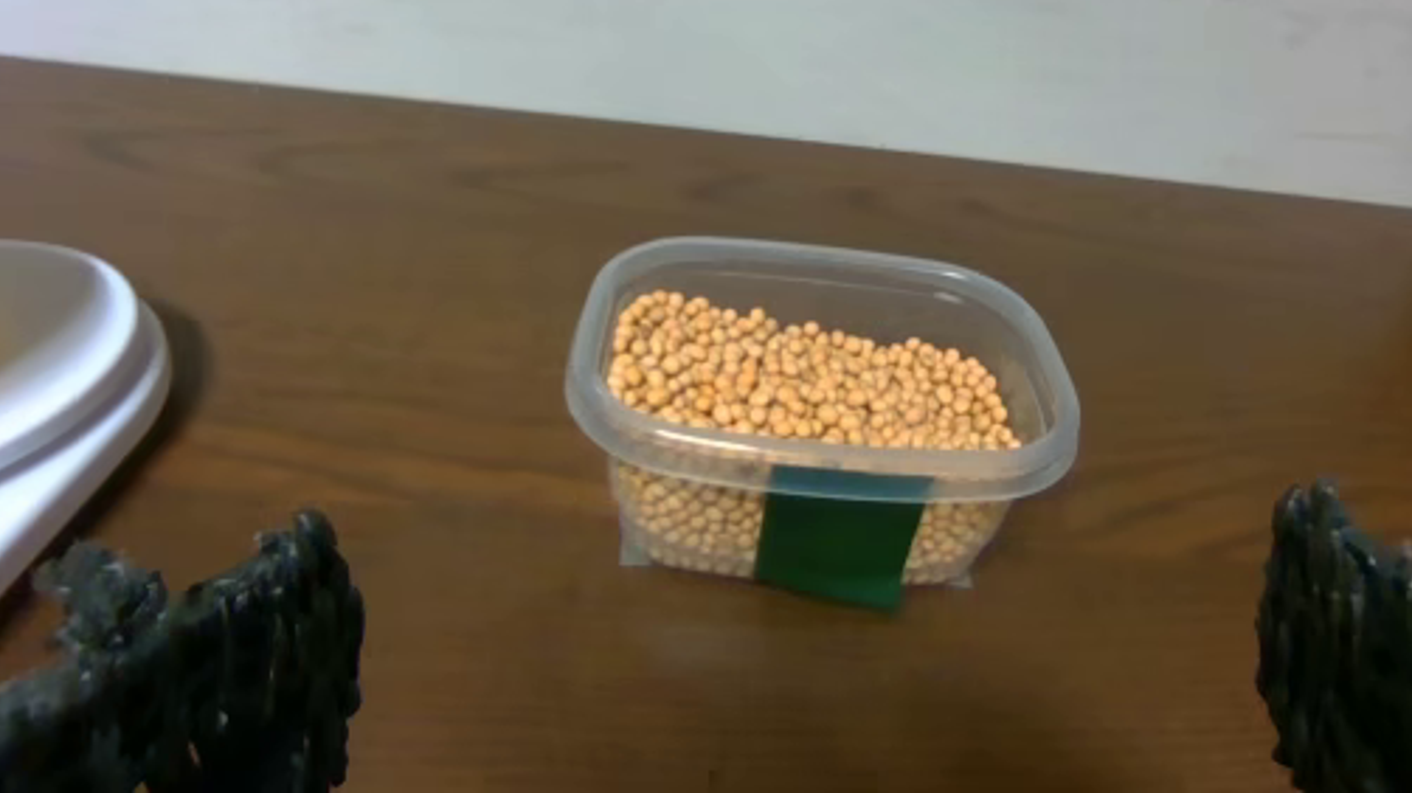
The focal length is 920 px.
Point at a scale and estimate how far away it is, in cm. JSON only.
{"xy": [21, 440], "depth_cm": 26.9}
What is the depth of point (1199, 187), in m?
0.636
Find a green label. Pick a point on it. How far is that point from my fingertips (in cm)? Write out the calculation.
Where the fingertips would meet: pixel (787, 617), depth: about 9.5 cm
Green label: pixel (833, 549), depth: about 27.7 cm
Forward = object depth - fingertip depth = 27.7 - 9.5 = 18.2 cm
Right of the fingertips: about 1.4 cm
Down from the fingertips: about 4.6 cm
Total distance = sqrt(forward^2 + right^2 + down^2) = sqrt(18.2^2 + 1.4^2 + 4.6^2) = 18.8 cm
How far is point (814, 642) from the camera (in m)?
0.282
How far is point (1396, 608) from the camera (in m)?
0.072
